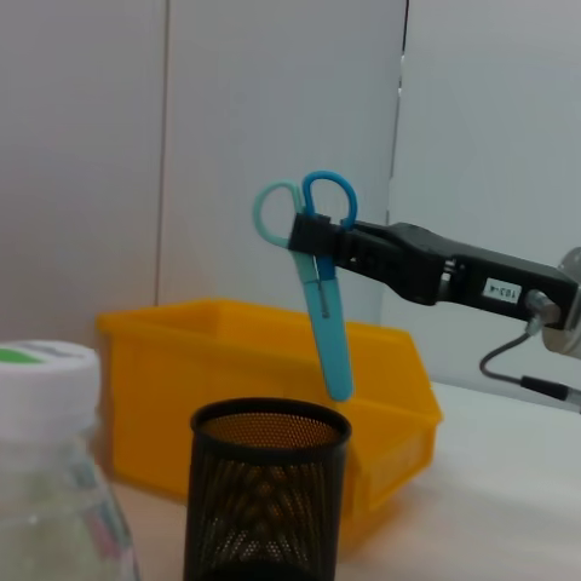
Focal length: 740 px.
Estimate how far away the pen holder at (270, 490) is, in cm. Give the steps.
True size ≈ 7.5 cm
Edge pixels: (189, 487), (341, 495)
Size in pixels = √((341 - 189)² + (495 - 487)²) = 152 px
Distance from the camera = focal length × true size / size in pixels = 740 × 7.5 / 152 = 36.5 cm
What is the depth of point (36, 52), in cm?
45.2
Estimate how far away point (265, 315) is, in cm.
61.3
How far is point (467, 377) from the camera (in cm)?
90.6
